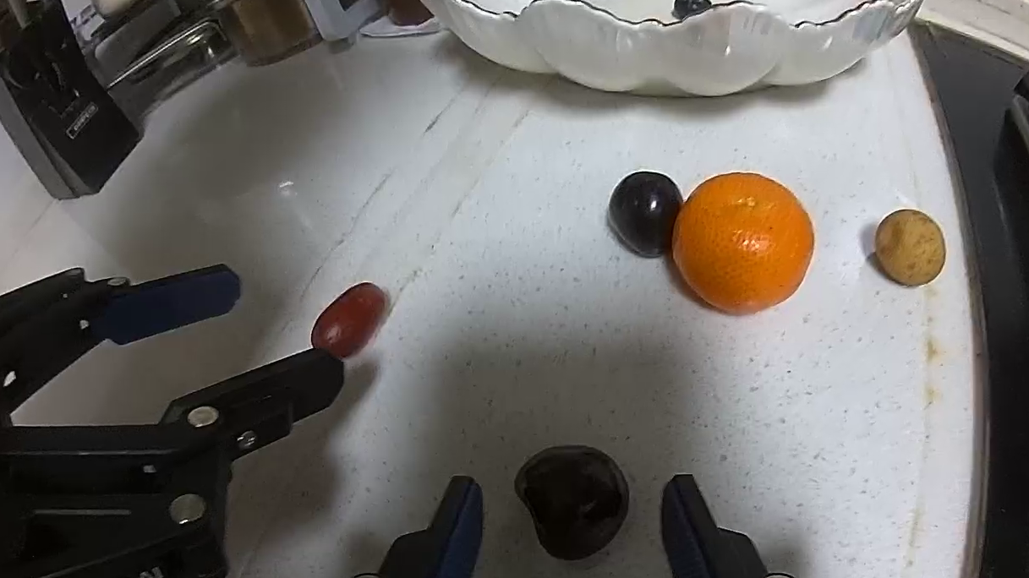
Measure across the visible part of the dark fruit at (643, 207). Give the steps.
True span ≈ 2.7 cm
Edge pixels: (633, 250), (653, 172)
Span in pixels = √((653 − 633)² + (250 − 172)²) = 81 px
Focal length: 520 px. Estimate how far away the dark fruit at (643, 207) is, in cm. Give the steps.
Depth = focal length × true span / span in pixels = 520 × 2.7 / 81 = 17.3 cm
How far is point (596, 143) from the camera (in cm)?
21.6
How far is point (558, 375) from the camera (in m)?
0.161
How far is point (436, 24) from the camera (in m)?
0.306
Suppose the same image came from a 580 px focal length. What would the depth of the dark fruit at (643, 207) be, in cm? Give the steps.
Depth = focal length × true span / span in pixels = 580 × 2.7 / 81 = 19.3 cm
